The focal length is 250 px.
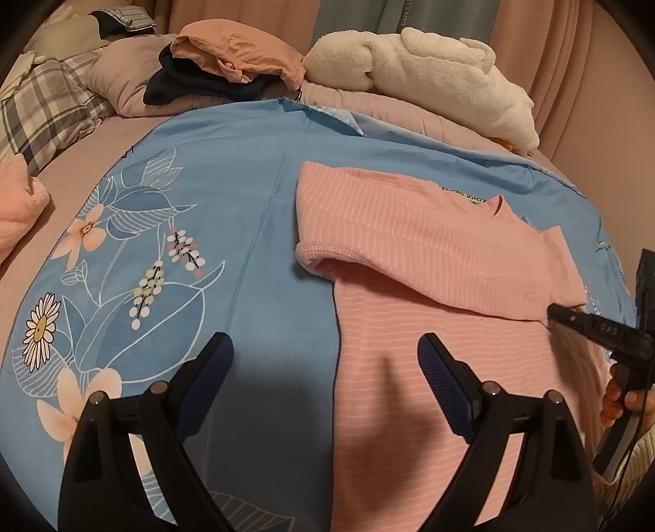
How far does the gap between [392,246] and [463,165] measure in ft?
0.980

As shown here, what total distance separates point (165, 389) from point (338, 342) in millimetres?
109

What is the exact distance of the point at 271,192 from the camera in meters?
0.249

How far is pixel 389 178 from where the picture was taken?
29.9 cm

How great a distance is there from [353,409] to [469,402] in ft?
0.251

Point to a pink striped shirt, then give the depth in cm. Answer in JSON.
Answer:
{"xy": [414, 246], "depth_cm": 20.7}

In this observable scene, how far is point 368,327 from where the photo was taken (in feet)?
0.531

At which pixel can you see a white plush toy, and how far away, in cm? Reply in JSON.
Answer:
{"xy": [426, 74], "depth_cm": 34.3}

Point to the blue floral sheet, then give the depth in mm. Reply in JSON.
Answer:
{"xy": [229, 213], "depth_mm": 219}

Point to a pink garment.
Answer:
(16, 209)

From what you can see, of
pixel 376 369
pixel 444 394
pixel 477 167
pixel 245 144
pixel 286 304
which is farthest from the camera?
pixel 477 167

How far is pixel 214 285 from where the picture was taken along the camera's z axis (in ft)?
0.543

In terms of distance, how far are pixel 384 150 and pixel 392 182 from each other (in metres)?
0.081

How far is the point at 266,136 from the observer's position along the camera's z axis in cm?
32.2

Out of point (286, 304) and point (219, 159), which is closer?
point (286, 304)

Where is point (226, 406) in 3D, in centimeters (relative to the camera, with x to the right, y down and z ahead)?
(-5.6, 7.6, 11.4)

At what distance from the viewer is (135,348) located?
0.392 feet

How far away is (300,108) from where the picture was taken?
0.374m

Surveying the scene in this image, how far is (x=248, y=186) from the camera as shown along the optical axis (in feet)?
0.820

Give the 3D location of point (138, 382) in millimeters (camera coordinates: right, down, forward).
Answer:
(-113, 69, 107)
